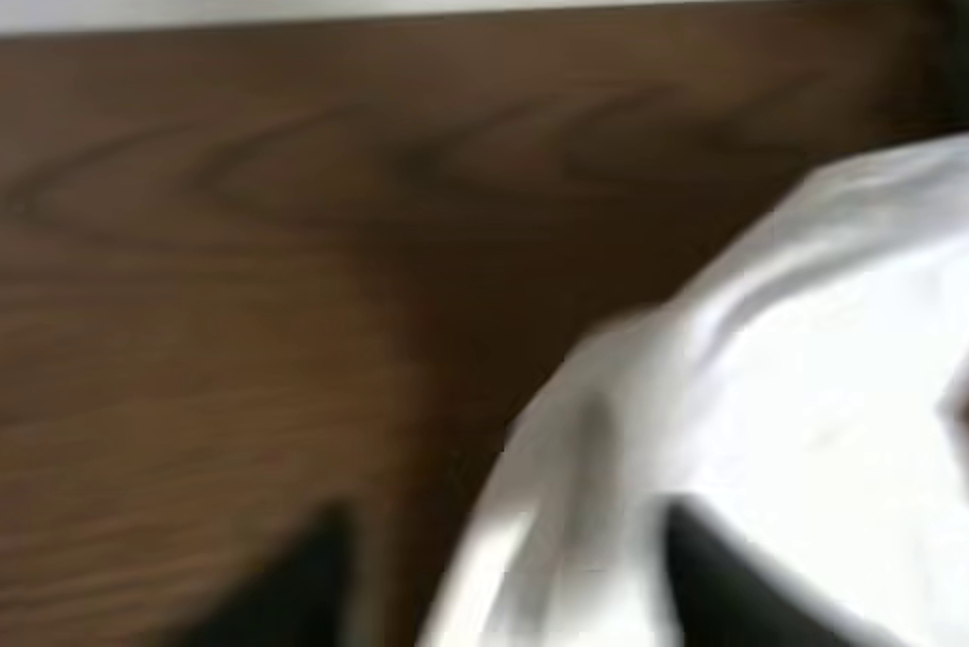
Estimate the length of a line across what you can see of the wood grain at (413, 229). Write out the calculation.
Physical size: about 32.7 cm
Edge pixels: (404, 20), (429, 596)
Size in pixels = sqrt((429 - 404)^2 + (596 - 20)^2) = 577 px
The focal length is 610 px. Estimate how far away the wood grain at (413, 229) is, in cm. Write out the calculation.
Depth = focal length * physical size / size in pixels = 610 * 32.7 / 577 = 34.6 cm
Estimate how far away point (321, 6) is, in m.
0.36
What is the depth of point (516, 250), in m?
0.35
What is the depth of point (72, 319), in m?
0.29
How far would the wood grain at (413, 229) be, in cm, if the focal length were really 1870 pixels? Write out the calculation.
Depth = focal length * physical size / size in pixels = 1870 * 32.7 / 577 = 106.0 cm
